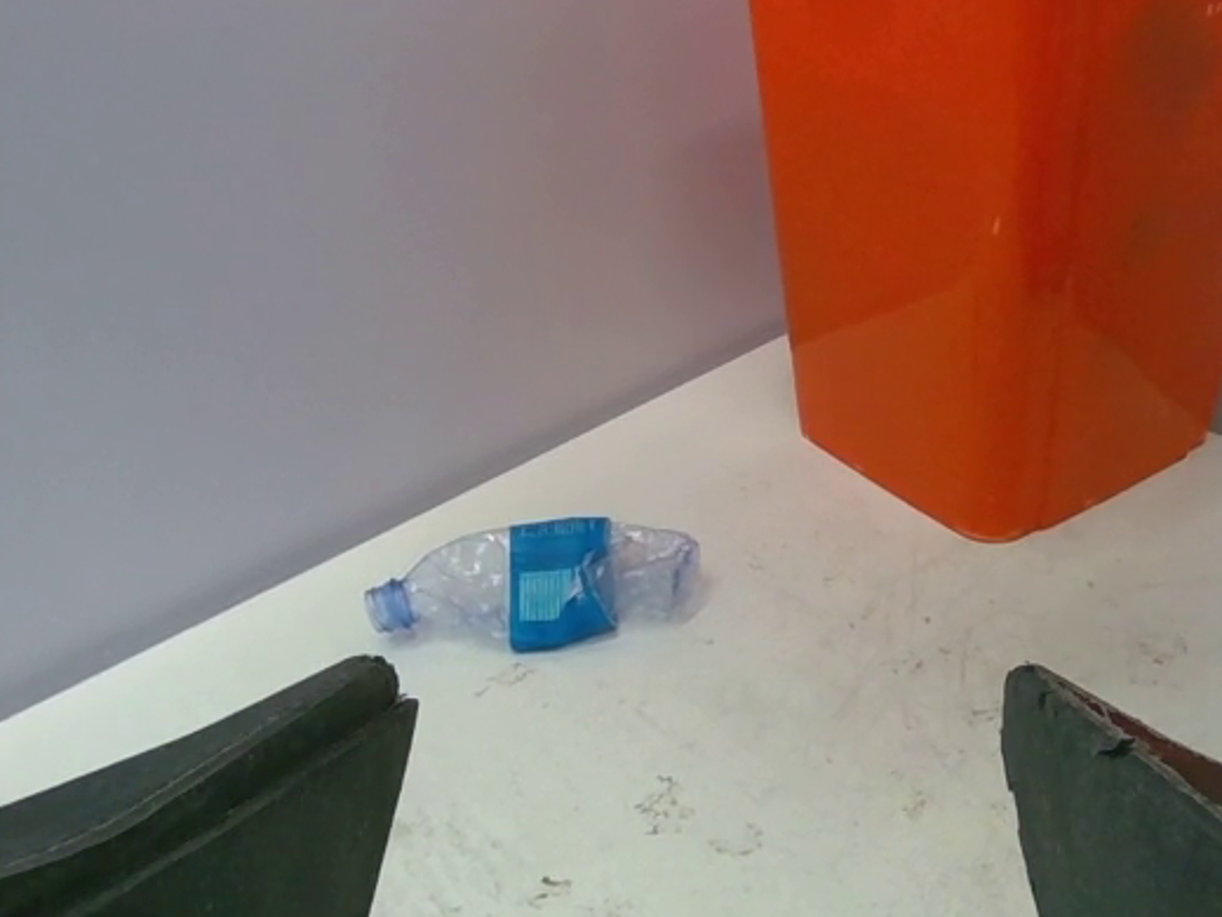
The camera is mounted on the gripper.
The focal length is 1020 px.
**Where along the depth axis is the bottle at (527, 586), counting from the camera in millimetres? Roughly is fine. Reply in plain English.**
Its depth is about 632 millimetres.

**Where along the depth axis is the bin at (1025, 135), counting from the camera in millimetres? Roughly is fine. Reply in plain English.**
Its depth is about 501 millimetres.

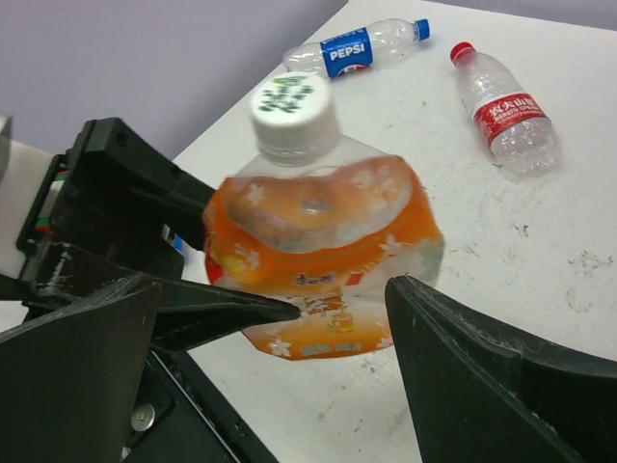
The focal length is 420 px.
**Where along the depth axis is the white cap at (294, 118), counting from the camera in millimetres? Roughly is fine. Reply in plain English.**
Its depth is about 136 millimetres.

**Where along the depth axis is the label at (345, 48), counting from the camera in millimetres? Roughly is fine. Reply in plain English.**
Its depth is about 659 millimetres.

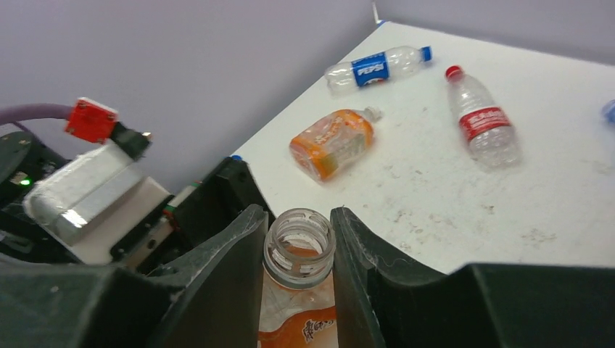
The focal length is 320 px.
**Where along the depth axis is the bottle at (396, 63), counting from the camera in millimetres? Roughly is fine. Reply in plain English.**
Its depth is about 687 millimetres.

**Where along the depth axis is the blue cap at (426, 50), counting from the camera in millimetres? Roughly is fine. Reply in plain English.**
Its depth is about 672 millimetres.

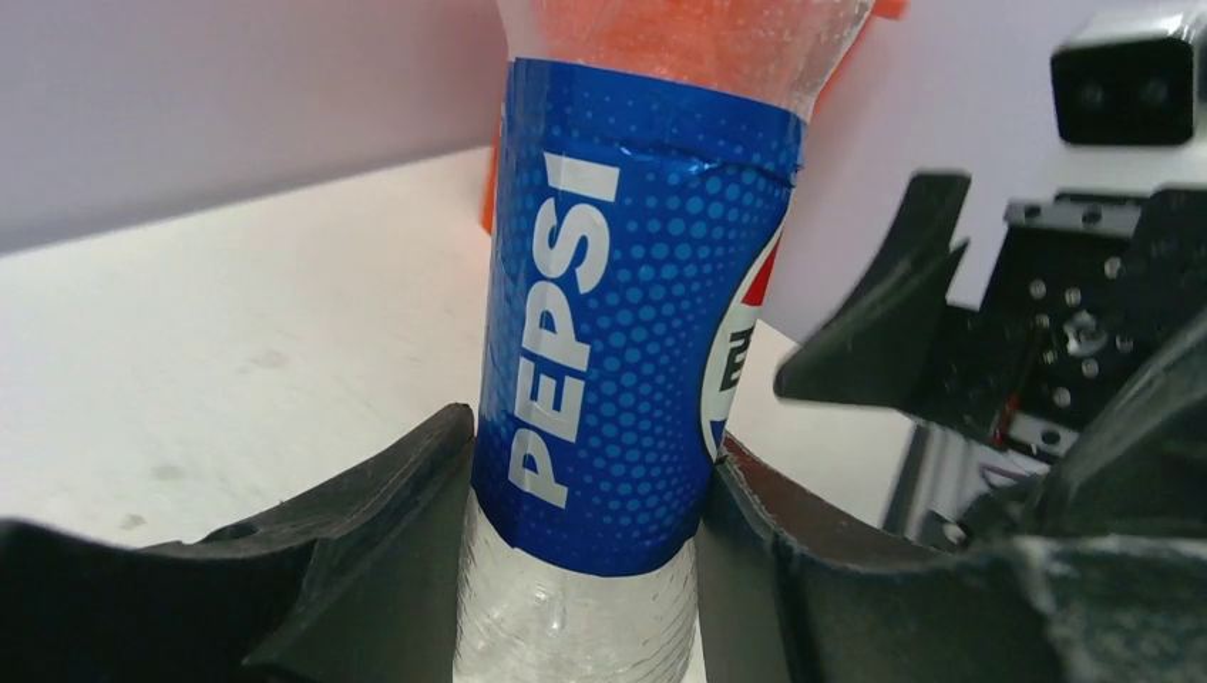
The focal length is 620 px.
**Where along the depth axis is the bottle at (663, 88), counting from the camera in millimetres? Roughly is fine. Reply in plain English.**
Its depth is about 76 millimetres.

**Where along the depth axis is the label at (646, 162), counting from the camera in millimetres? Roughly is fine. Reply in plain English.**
Its depth is about 78 millimetres.

